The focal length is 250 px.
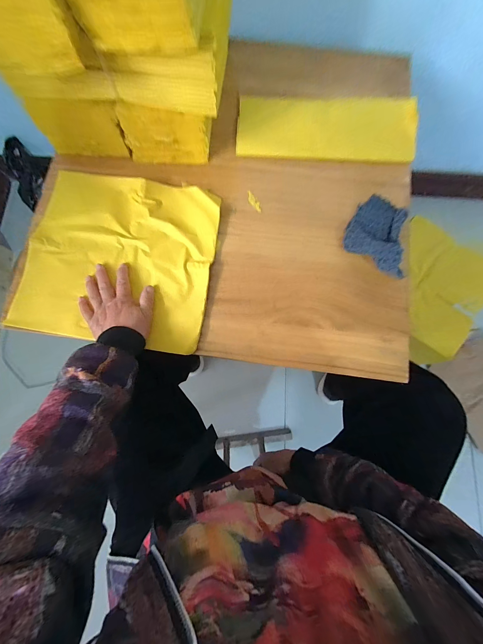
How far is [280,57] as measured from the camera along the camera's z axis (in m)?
0.495

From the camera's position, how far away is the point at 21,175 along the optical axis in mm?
846

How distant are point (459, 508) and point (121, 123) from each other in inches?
54.49

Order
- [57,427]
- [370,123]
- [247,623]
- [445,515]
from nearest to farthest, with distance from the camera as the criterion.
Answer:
[247,623] < [57,427] < [445,515] < [370,123]

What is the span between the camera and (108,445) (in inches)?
10.73

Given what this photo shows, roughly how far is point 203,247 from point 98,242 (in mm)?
186

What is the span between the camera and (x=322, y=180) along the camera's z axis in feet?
1.501

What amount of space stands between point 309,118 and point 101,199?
0.412 metres

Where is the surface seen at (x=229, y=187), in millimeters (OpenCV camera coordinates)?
(-22, -250, 463)

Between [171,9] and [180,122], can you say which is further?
[180,122]

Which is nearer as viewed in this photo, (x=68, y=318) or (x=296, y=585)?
(x=296, y=585)

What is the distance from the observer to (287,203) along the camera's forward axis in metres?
0.450

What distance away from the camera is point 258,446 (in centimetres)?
76.8

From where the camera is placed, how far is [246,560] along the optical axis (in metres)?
0.197

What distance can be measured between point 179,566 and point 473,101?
1493mm

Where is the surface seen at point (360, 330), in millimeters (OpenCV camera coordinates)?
(195, 14, 409)

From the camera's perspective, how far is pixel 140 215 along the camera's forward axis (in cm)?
44.2

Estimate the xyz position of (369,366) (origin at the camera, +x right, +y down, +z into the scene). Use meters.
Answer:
(0.204, 0.072, 0.399)

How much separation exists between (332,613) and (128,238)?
501 millimetres

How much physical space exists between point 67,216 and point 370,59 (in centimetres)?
65.6

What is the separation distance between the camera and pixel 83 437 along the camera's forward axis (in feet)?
0.861

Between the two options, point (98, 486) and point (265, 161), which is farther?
point (265, 161)

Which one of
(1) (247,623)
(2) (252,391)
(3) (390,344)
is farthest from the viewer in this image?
(2) (252,391)
